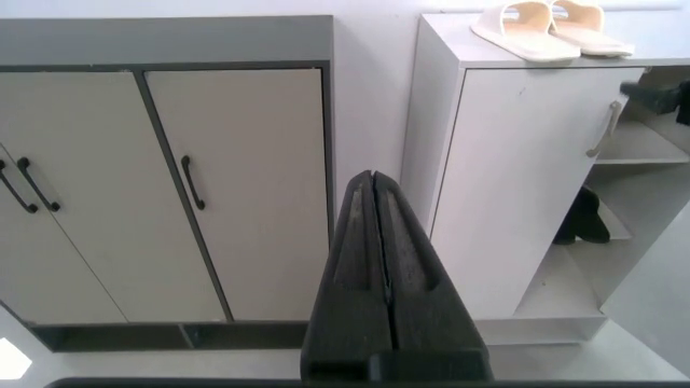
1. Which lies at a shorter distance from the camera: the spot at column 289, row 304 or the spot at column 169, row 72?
The spot at column 169, row 72
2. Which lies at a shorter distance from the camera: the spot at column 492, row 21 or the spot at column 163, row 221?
The spot at column 492, row 21
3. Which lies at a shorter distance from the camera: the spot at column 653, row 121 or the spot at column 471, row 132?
The spot at column 471, row 132
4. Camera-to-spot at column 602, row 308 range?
About 82.2 cm
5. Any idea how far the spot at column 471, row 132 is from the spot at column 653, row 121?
About 47.2 cm
